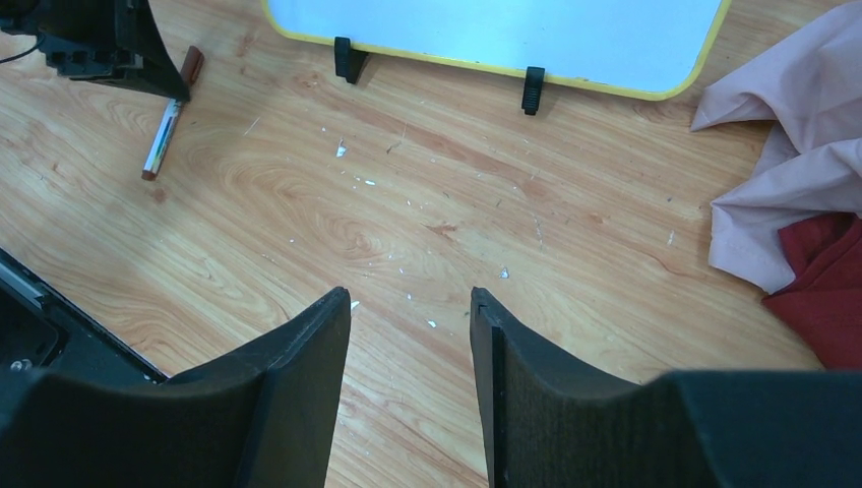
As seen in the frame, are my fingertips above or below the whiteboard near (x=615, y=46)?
In the frame, the fingertips are below the whiteboard near (x=615, y=46).
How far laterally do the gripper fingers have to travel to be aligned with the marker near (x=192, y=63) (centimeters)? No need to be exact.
Something like 22 centimeters left.
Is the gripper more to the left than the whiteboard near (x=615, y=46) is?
Yes
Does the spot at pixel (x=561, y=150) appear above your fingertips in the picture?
Yes.
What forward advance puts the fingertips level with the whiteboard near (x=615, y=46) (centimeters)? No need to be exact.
21 centimeters ahead.
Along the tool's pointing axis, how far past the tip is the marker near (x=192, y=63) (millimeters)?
That'd be 323 millimeters.
